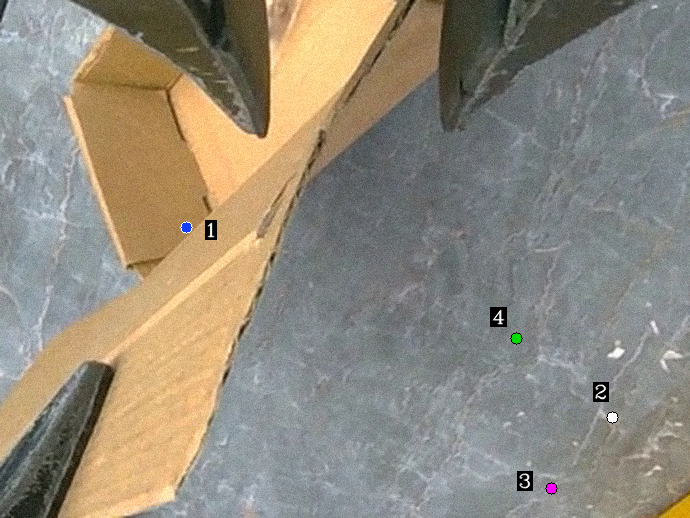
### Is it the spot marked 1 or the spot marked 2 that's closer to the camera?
Should be the spot marked 1.

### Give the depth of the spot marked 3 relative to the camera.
0.427 m, roughly.

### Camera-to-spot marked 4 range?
Roughly 0.385 m.

